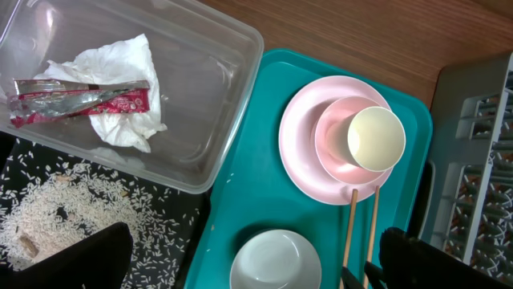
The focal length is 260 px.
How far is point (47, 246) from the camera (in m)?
0.325
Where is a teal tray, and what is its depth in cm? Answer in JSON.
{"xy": [259, 201], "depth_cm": 37.5}
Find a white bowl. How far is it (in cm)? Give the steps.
Pixel: (276, 262)
Opposite edges: (235, 259), (318, 259)
Span in pixels = 318 − 235 = 83 px
Physical span ≈ 11.4 cm
Depth = focal length × physical span / span in pixels = 260 × 11.4 / 83 = 35.7 cm
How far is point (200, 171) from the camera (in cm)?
35.5
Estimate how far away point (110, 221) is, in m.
0.340
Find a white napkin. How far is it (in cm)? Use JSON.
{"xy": [118, 63], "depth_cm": 31.8}
